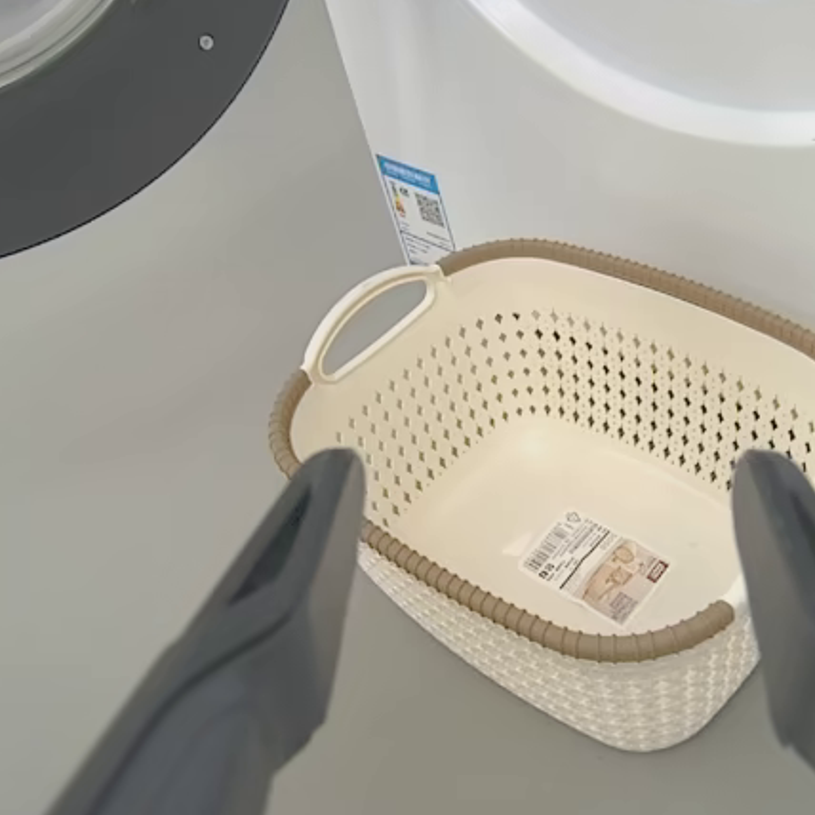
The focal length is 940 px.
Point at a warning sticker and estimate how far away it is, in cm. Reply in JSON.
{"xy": [589, 562], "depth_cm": 54.3}
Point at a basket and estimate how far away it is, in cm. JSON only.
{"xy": [547, 410], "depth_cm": 62.5}
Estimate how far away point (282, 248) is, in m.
0.86
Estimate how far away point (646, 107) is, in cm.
49.6
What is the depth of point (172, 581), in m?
0.58
